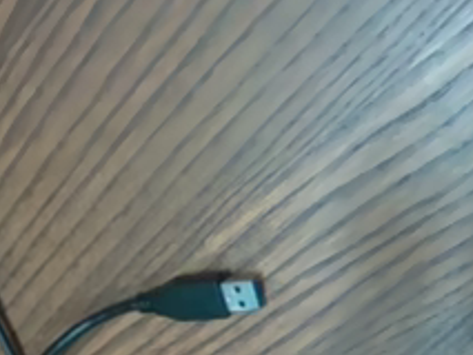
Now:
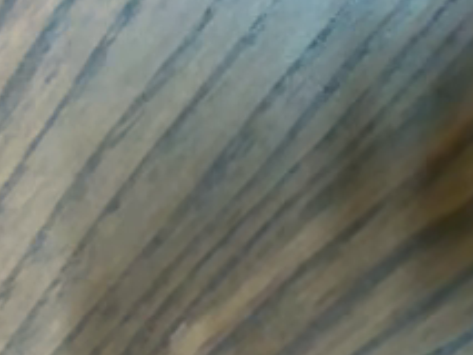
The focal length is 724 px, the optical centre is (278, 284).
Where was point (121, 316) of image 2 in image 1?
[182, 228]
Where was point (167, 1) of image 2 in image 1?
[223, 75]
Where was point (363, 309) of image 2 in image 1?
[300, 232]
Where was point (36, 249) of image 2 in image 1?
[144, 190]
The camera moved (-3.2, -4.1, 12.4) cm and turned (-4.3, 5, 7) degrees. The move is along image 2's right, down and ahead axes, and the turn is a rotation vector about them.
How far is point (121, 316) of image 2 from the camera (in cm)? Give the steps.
Same point in image 1: (182, 228)
Lens distortion: small
Corrected for the turn = (182, 228) rotated by (4.3, -5, -7) degrees = (106, 188)
Shift in y = 188 - 316 = -128 px
Pixels from centre = 188 - 284 = -96 px
Depth = (focal length * move down - pixels from centre * move ahead) / shift = (724 * (-4.1) - (-96) * 12.4) / (-128) = (-2968.4 - (-1190.4)) / (-128) = -1778 / (-128) = 13.9 cm
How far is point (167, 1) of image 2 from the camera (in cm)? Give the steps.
Same point in image 1: (223, 75)
Lens distortion: small
Corrected for the turn = (223, 75) rotated by (4.3, -5, -7) degrees = (127, 24)
Shift in x = 127 - 167 = -40 px
Pixels from centre = 127 - 278 = -151 px
Depth = (focal length * move right - pixels from centre * move ahead) / shift = (724 * (-3.2) - (-151) * 12.4) / (-40) = (-2316.8 - (-1872.4)) / (-40) = -444.4 / (-40) = 11.1 cm
